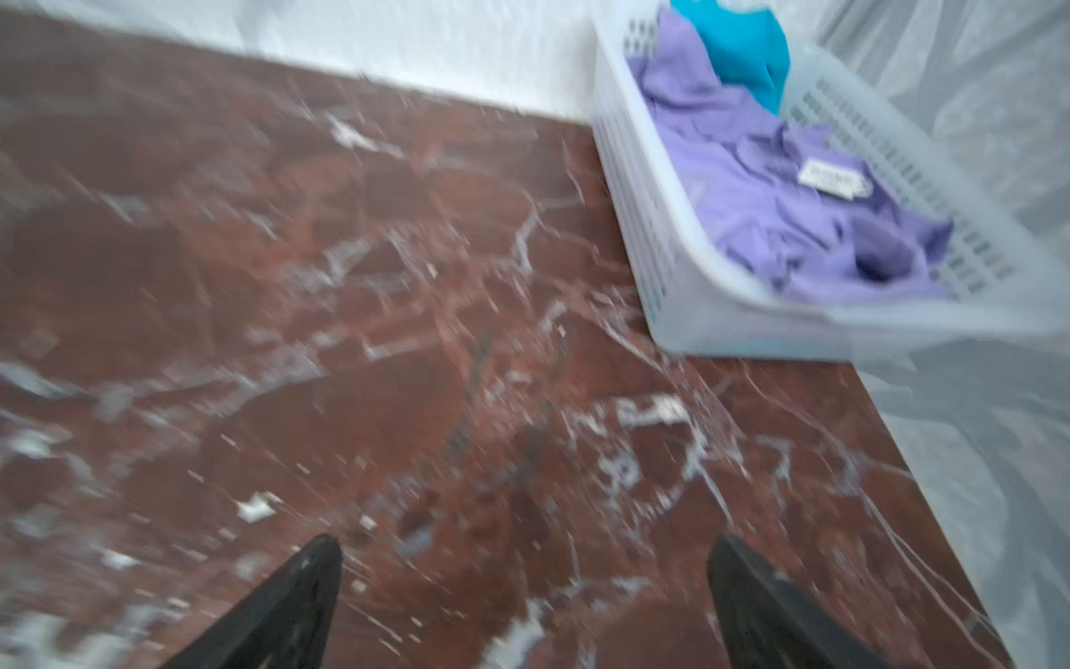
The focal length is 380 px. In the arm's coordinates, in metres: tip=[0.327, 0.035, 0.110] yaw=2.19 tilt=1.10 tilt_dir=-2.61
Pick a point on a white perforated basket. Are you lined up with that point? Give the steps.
White perforated basket: at (715, 312)
Going straight down, the gripper lands at: (481, 588)
Error right in the picture ≈ 0.119 m
Error up in the picture ≈ 0.118 m
Picture right, in the arm's axes = (cos(yaw), sin(yaw)) = (cos(2.19), sin(2.19)) = (-0.580, 0.814)
Picture up, in the arm's axes = (-sin(yaw), cos(yaw)) = (-0.814, -0.580)
Move = error right × picture right + error up × picture up = 0.119 × (-0.580, 0.814) + 0.118 × (-0.814, -0.580) = (-0.165, 0.028) m
Target = tip + move = (0.327, 0.035) + (-0.165, 0.028) = (0.162, 0.063) m
Distance to move = √((-0.165)² + 0.028²) = 0.167 m
Lined up (within 0.02 m)? 0.167 ≥ 0.02, so no
